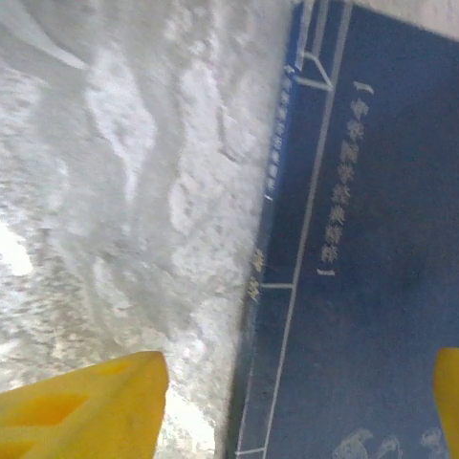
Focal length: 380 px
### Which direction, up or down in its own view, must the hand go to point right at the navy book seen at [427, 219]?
The answer is up.

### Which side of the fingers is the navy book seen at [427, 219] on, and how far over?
Estimate: 1.5 inches right.

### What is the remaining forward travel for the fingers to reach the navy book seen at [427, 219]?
Looks like 1.2 inches.

